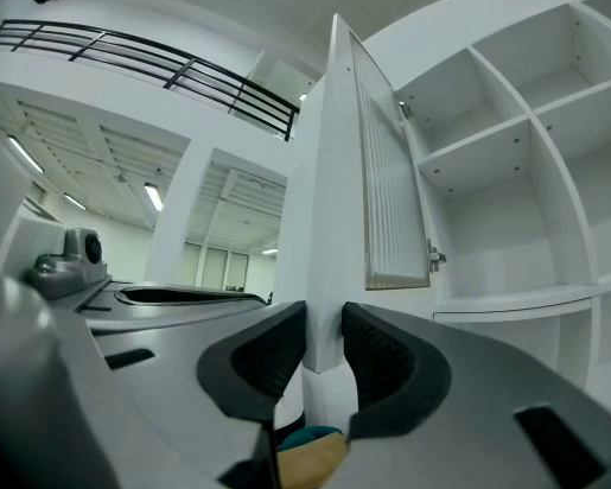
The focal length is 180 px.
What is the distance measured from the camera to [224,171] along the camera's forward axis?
195.3 cm

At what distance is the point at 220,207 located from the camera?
9.608 feet

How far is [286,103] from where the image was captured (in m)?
2.11

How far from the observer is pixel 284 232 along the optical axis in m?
1.63

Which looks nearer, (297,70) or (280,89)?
(297,70)

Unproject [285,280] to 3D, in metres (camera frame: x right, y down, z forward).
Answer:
(-0.160, 0.284, 1.420)

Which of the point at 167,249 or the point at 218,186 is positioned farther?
the point at 218,186

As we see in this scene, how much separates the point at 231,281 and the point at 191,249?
1735 millimetres

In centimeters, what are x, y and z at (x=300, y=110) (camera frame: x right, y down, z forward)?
(-11.1, -184.8, 211.0)

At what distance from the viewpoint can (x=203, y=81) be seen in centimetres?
151.7

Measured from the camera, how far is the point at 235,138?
4.981 ft

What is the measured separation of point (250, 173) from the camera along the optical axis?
1778mm

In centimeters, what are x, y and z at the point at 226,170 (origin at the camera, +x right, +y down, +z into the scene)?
(-94.9, -84.0, 193.3)

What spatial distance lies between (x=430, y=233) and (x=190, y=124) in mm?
1944

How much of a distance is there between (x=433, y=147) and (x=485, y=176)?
0.870 feet

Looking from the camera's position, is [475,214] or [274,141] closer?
[475,214]

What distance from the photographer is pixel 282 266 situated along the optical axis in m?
1.51

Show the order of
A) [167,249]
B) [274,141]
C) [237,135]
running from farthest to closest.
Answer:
[274,141] → [237,135] → [167,249]

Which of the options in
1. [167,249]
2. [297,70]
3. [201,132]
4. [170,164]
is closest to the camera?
[167,249]

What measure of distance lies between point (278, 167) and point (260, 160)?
0.20 meters

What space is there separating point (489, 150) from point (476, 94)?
0.34 meters

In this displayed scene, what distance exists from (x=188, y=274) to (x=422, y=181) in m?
6.41

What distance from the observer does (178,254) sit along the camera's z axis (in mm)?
1222
